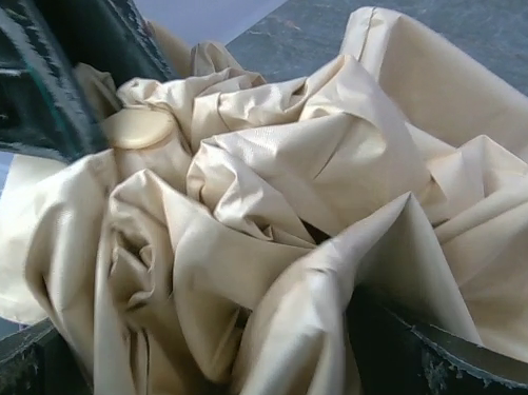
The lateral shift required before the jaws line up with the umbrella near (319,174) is 2.5 cm right.
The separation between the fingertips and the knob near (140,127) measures 6.9 cm.
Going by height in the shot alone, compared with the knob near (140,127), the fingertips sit lower.
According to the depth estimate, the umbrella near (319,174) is 10.9 cm from the camera.
